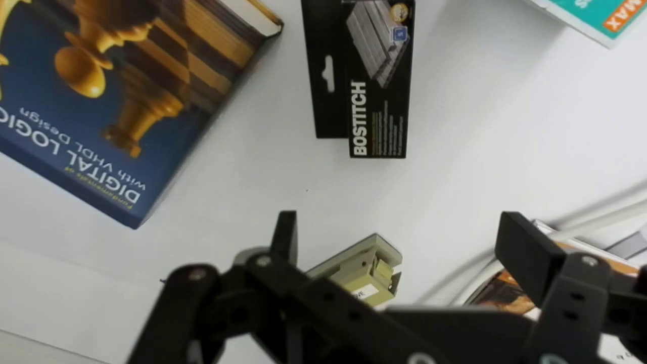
[request] Please report the distance between the lens and the spot at 457,317. In millimeters, please. Just the number.
[reply] 93
[request] What depth does the camera see the spot at 391,254 at in millimeters? Just the number.
[reply] 358
[request] what depth is the spot at 273,286 at
In millimeters, please. Just the number.
[reply] 102
[request] whether the spot at 39,295 is farther from the viewer than the spot at 426,337
Write 1 for yes and 0 for no.
[reply] 1
[request] How far away does the spot at 370,192 sit from the point where this was shot in millimeters? Just the number.
[reply] 327
[request] Give me the depth of the spot at 21,121. In millimeters, please. Just the number.
[reply] 289
